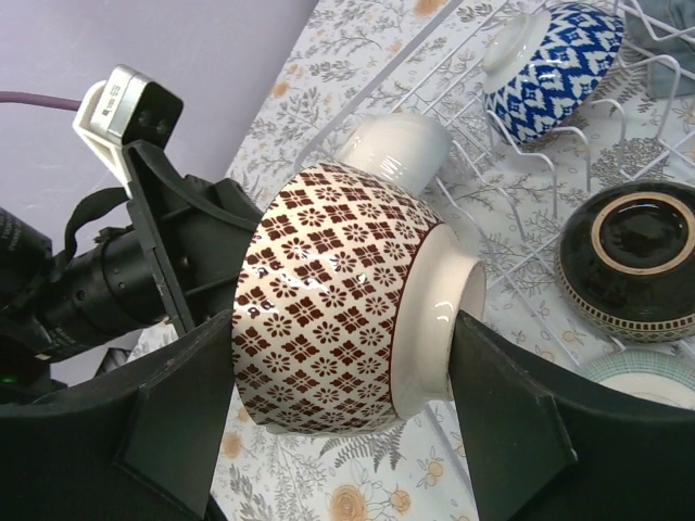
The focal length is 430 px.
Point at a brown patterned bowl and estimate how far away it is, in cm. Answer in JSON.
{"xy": [355, 281], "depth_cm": 12.6}
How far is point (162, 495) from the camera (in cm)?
8.5
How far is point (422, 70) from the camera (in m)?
0.514
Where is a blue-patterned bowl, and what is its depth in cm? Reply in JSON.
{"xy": [548, 59], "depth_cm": 29.9}
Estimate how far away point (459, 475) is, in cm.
34.8
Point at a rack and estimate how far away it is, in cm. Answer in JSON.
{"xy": [606, 145], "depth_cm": 36.1}
